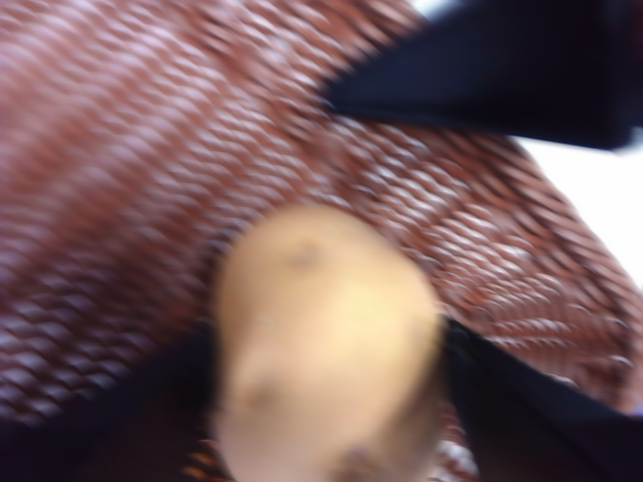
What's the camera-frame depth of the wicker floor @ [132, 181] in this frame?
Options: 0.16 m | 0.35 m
0.16 m
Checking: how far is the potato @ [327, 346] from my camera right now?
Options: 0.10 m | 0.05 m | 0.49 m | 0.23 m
0.10 m
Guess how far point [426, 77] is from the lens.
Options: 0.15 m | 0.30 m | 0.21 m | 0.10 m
0.15 m
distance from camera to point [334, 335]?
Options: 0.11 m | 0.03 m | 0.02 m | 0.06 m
0.11 m
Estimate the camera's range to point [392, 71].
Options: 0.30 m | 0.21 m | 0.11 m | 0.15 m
0.15 m
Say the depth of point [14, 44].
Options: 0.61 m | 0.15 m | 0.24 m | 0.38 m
0.15 m
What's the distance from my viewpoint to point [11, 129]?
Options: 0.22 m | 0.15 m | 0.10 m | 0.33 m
0.15 m
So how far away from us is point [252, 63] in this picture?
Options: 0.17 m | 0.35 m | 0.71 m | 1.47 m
0.17 m
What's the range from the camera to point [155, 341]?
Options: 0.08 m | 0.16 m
0.16 m
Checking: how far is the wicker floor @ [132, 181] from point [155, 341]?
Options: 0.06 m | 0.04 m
0.06 m
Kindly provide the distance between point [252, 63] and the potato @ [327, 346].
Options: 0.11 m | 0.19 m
0.11 m
